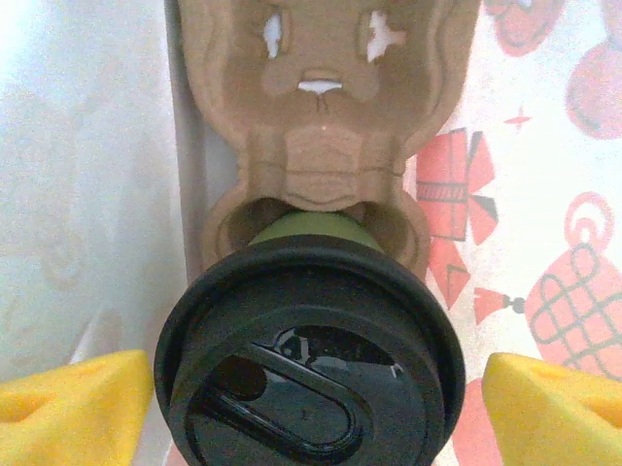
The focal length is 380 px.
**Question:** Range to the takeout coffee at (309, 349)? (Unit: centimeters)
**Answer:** The camera is 7.4 cm from the takeout coffee at (309, 349).

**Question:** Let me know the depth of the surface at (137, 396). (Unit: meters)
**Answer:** Looks like 0.088 m.

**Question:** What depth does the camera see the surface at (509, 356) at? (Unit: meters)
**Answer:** Close to 0.085 m.

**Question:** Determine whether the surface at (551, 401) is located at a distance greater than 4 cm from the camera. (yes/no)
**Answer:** yes

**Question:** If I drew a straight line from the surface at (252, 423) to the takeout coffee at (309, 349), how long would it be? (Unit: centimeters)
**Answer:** It's about 2.5 cm.

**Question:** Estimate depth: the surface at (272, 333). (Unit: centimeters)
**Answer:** Around 7.3 cm.

